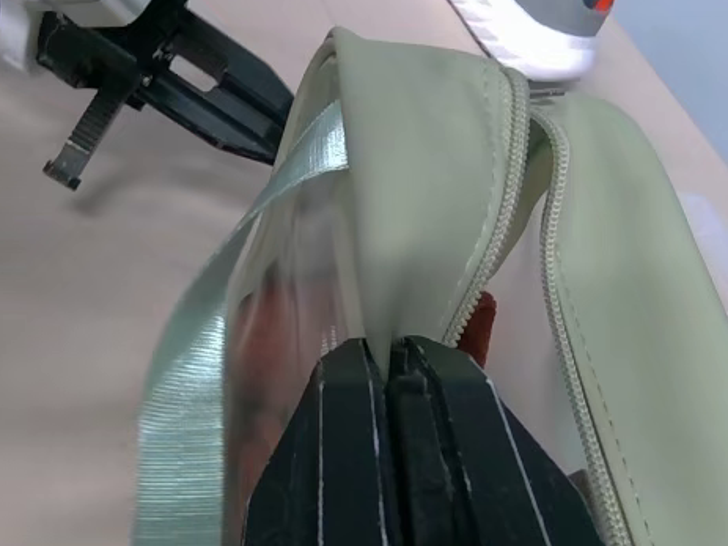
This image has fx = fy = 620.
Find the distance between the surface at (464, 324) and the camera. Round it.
The camera is 10 centimeters from the surface at (464, 324).

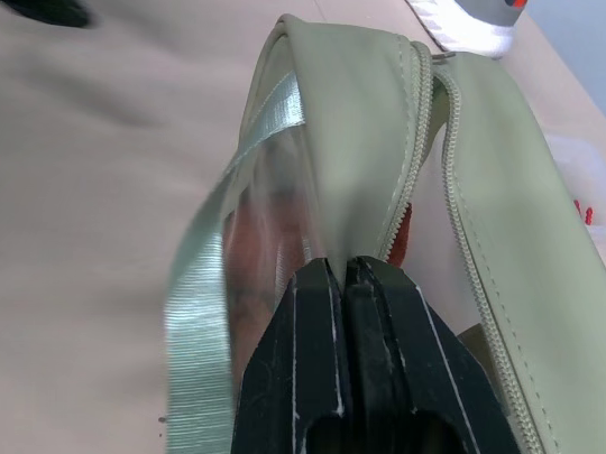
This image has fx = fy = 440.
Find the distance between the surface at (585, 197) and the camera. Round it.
The camera is 44 centimeters from the surface at (585, 197).

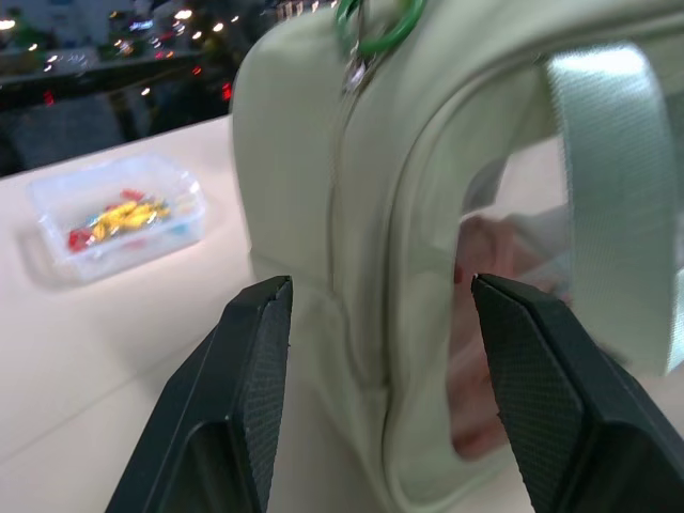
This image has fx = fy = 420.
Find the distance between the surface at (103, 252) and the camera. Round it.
The camera is 31 centimeters from the surface at (103, 252).

